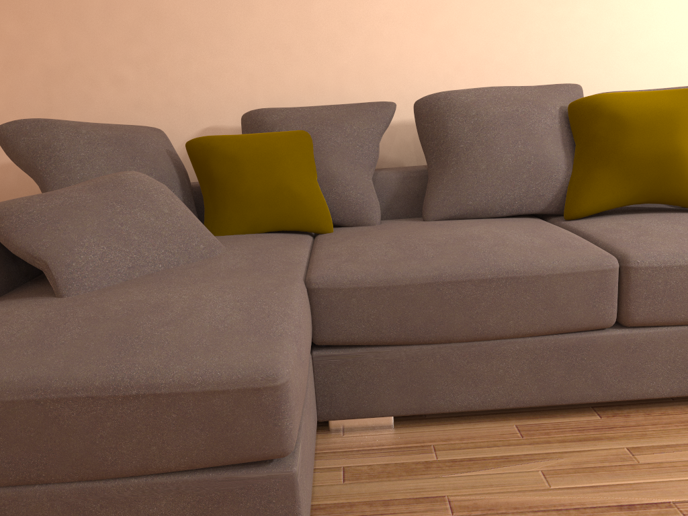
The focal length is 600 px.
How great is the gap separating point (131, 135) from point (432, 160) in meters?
1.33

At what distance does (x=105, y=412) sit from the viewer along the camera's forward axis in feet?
4.13

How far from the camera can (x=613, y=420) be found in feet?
6.42

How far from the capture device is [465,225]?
7.73ft

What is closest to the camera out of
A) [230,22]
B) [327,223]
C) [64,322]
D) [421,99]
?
[64,322]

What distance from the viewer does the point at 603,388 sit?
1.96 m

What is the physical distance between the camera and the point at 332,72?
3.10 m

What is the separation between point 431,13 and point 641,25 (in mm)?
1085

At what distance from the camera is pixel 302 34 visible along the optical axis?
10.0 feet

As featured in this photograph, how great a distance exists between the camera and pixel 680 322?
1906 millimetres

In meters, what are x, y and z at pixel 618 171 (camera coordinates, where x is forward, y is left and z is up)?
(2.33, -1.07, 0.34)

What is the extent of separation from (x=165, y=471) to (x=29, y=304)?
2.35 ft

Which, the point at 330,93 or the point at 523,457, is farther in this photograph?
the point at 330,93

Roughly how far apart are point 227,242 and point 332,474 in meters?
0.98

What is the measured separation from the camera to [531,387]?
196 centimetres

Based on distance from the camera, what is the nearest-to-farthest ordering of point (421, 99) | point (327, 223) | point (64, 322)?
point (64, 322) → point (327, 223) → point (421, 99)

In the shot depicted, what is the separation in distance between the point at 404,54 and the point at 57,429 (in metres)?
2.48

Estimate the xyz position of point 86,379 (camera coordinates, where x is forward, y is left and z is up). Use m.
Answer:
(1.26, 0.54, -0.26)

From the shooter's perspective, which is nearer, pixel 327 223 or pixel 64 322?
pixel 64 322

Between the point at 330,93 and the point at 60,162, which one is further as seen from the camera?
the point at 330,93

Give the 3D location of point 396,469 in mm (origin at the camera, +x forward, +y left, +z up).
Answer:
(1779, -157, -633)

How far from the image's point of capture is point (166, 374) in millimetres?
1262

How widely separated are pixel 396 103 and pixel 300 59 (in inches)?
21.6
